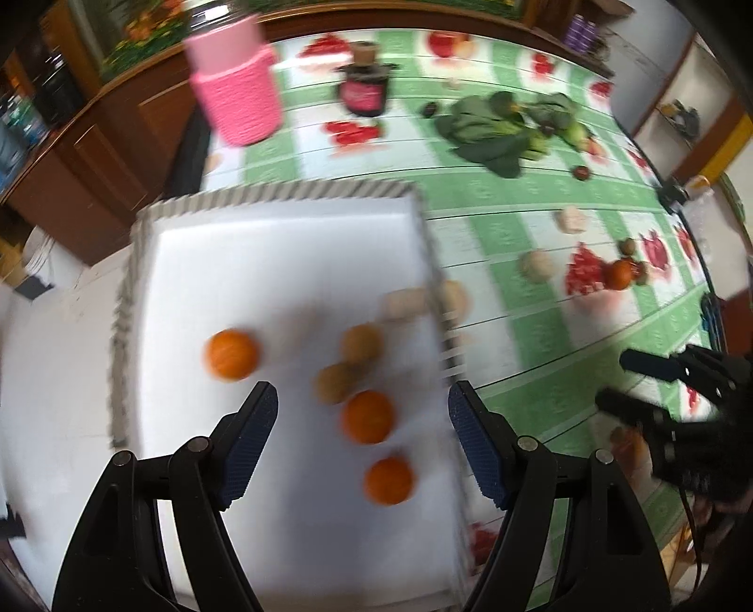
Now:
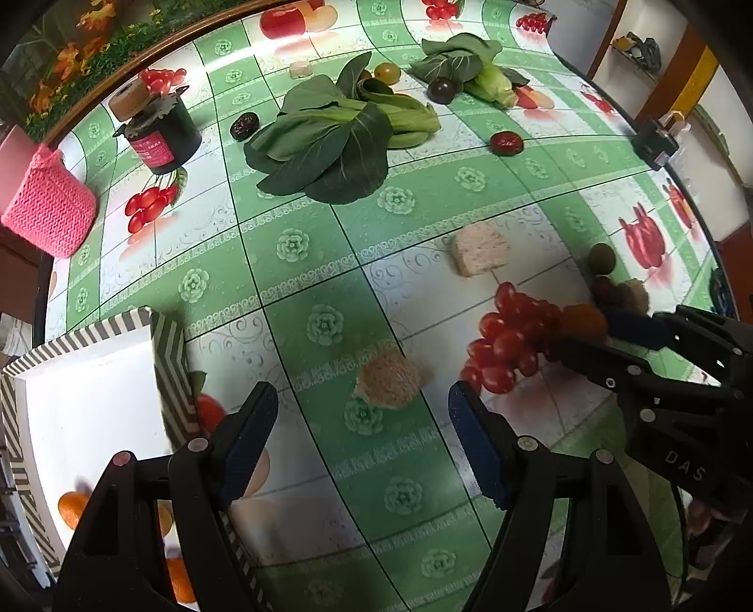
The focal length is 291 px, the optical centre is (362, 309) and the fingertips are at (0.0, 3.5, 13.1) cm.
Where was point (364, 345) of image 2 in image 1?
[522, 249]
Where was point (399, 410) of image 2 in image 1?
[538, 287]
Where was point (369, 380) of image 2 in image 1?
[525, 267]
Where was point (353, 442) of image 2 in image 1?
[517, 298]
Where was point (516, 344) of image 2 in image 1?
[589, 273]
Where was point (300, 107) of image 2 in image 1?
[480, 114]
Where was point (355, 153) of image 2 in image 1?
[511, 153]
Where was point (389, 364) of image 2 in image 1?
[535, 262]
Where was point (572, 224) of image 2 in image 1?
[613, 226]
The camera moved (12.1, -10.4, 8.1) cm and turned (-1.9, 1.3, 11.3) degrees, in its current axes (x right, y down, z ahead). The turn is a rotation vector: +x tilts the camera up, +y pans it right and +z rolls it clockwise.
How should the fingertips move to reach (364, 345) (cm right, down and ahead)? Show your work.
In image 1: (522, 249)
Lens distortion: too large to triangulate
Estimated depth ≈ 14.4 cm
Right of the camera = (x - centre x) · depth / focal length = (364 - 362) · 14.4 / 291 = 0.1 cm
Down from the camera = (y - centre y) · depth / focal length = (345 - 309) · 14.4 / 291 = 1.8 cm
Offset = (right, down, depth) - fingertips = (0.1, 1.8, 14.4) - (0.0, 3.5, 13.1) = (0.1, -1.7, 1.3) cm
If I closed now, would that point be between the fingertips? no
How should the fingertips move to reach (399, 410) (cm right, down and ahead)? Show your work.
In image 1: (538, 287)
Lens distortion: too large to triangulate
Estimated depth ≈ 13.5 cm
Right of the camera ≈ 1.8 cm
Down from the camera ≈ 5.0 cm
Offset = (right, down, depth) - fingertips = (1.8, 5.0, 13.5) - (0.0, 3.5, 13.1) = (1.8, 1.5, 0.4) cm
If I closed now, would that point be between the fingertips? maybe
